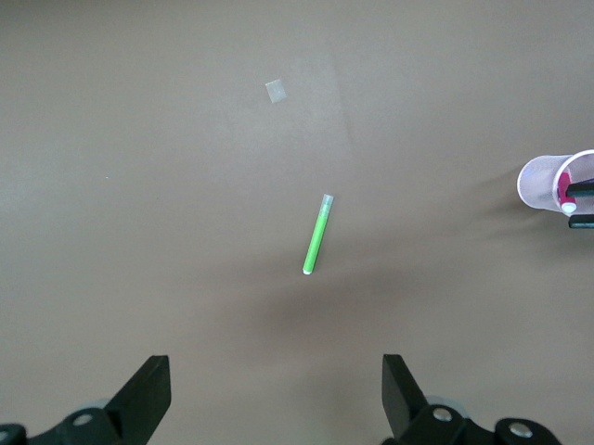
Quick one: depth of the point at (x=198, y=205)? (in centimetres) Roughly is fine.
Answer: 57 centimetres
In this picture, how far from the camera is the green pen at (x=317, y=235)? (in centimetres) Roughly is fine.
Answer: 57 centimetres
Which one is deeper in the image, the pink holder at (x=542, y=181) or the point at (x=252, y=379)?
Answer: the point at (x=252, y=379)
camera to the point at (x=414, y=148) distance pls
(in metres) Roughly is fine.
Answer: 0.55 metres
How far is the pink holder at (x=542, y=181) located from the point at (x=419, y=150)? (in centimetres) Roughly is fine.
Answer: 17 centimetres
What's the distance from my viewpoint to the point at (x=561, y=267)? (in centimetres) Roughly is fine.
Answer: 57 centimetres
